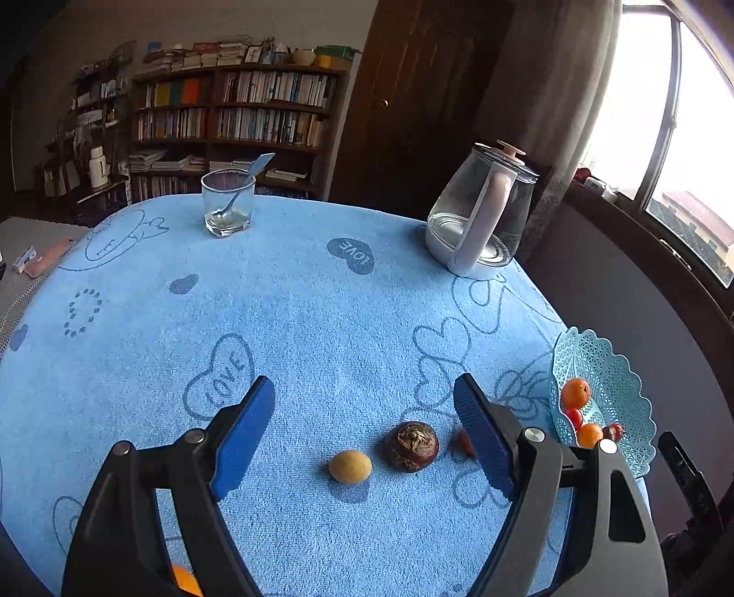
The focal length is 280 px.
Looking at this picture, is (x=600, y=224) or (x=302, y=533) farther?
(x=600, y=224)

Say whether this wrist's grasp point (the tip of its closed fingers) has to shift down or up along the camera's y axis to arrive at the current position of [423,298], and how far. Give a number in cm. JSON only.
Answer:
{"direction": "up", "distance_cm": 4.0}

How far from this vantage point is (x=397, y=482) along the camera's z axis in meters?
0.176

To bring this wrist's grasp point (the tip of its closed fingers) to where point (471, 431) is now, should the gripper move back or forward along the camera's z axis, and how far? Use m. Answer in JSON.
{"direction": "back", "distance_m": 0.038}

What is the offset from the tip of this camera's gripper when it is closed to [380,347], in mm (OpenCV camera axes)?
(16, 7, 134)

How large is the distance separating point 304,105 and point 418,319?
5.371 ft

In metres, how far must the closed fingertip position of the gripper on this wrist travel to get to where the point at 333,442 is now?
0.092

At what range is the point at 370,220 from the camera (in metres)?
0.453

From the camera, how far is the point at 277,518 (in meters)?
0.137

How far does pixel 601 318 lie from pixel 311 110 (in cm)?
174.6

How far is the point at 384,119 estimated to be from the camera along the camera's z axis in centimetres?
155.6

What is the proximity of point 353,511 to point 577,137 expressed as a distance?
128.4cm

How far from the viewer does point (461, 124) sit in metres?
1.509

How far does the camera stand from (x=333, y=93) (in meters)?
1.317

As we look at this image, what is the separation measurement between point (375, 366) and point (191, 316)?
179 millimetres

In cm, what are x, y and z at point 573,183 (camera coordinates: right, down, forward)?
(86.2, -49.1, 84.5)

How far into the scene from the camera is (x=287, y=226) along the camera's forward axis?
384 mm

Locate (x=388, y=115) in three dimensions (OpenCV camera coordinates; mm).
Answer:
(161, -1210, 1538)

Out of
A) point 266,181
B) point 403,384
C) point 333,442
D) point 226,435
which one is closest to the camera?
point 226,435

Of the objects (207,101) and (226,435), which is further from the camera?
(207,101)

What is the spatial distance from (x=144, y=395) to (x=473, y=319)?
0.350 m

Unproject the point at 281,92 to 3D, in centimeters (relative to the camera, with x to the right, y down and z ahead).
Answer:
(-49.7, -126.8, 129.9)

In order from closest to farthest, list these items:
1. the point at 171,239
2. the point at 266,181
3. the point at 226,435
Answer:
the point at 226,435, the point at 171,239, the point at 266,181

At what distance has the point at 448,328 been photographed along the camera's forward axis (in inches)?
11.96

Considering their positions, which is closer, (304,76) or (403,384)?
(403,384)

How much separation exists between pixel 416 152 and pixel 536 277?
3.853 ft

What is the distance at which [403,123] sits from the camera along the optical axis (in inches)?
61.61
